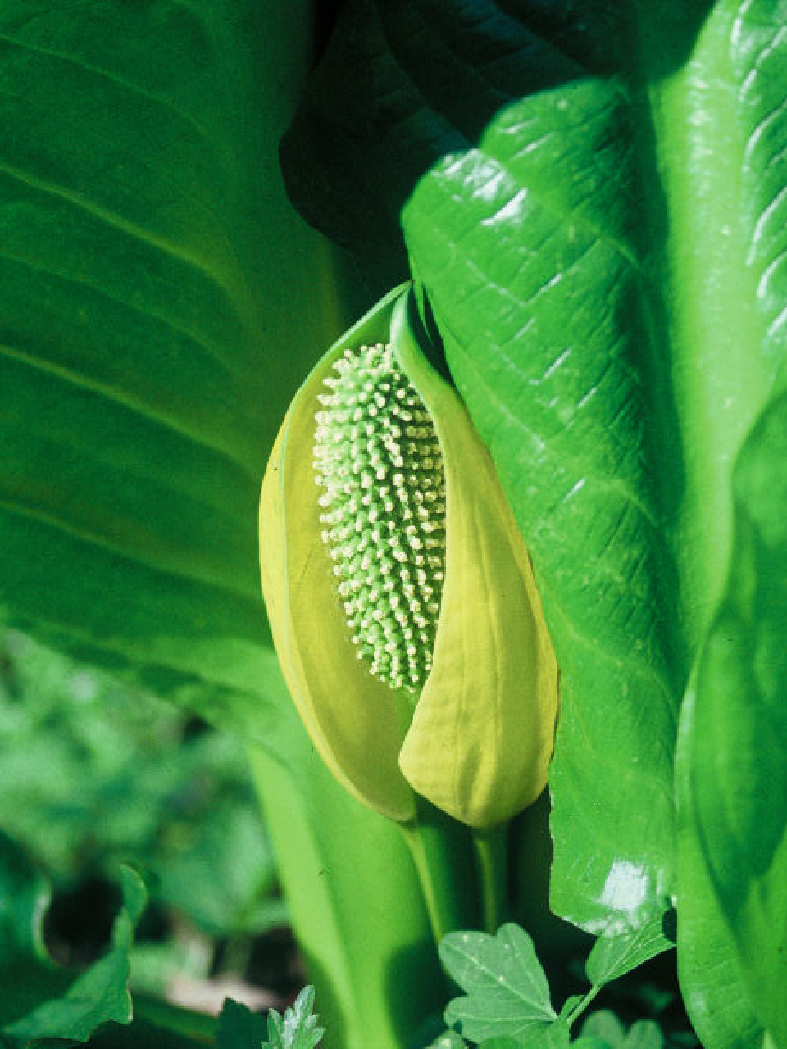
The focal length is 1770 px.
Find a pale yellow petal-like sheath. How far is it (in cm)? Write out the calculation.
Location: (476, 622)
Edge pixels: (343, 336), (471, 823)
Apparent span = √((471 - 343)² + (823 - 336)²) = 504 px
Actual span ≈ 12.5 cm
Distance from the camera = focal length × actual span / apparent span = 1770 × 12.5 / 504 = 43.9 cm
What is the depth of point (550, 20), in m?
0.40
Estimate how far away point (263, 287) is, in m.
0.48
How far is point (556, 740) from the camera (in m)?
0.45
